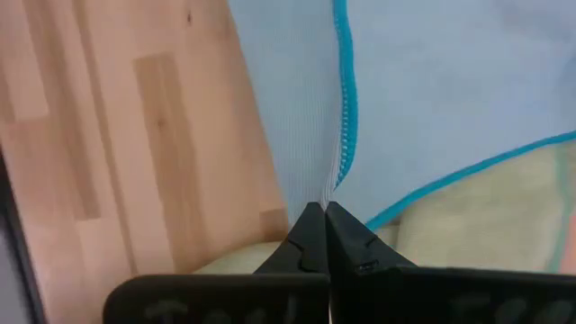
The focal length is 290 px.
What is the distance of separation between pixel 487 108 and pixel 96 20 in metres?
0.339

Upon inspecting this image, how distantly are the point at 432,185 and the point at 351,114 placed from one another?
0.089 m

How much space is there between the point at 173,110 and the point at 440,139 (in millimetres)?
230

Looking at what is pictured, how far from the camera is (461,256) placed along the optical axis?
0.767ft

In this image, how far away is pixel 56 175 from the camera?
27.0cm

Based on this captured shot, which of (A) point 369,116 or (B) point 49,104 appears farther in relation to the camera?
(B) point 49,104

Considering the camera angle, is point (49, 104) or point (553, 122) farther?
point (49, 104)

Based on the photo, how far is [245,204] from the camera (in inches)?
10.44

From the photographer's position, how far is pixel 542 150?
0.239 meters

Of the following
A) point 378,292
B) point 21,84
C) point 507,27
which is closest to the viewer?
point 378,292

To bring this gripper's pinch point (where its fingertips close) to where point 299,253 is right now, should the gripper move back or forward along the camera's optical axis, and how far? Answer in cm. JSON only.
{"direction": "back", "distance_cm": 4.2}

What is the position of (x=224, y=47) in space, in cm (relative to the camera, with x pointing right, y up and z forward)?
(-5.5, 10.0, 24.9)

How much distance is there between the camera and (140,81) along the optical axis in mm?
256

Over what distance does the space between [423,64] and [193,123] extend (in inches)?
7.91

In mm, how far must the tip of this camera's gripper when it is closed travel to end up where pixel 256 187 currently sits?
158

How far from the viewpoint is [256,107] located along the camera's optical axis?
0.254 metres

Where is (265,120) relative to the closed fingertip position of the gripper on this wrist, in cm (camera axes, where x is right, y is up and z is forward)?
(-3.0, 5.6, 13.9)

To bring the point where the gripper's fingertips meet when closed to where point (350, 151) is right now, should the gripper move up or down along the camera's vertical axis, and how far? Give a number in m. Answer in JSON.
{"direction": "up", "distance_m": 0.029}

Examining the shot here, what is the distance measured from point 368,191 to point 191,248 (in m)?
0.170

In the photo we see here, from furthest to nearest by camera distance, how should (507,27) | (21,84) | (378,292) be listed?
(21,84) → (507,27) → (378,292)

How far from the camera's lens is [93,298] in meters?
0.283

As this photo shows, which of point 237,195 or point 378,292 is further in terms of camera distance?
point 237,195

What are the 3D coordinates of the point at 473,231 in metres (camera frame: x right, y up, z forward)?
(0.151, -0.055, 0.236)

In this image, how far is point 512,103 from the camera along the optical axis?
0.773 feet

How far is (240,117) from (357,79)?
0.341 feet

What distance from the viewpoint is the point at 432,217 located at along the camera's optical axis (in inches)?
9.37

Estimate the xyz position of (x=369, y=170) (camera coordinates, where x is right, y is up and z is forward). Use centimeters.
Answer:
(6.7, -0.5, 24.3)
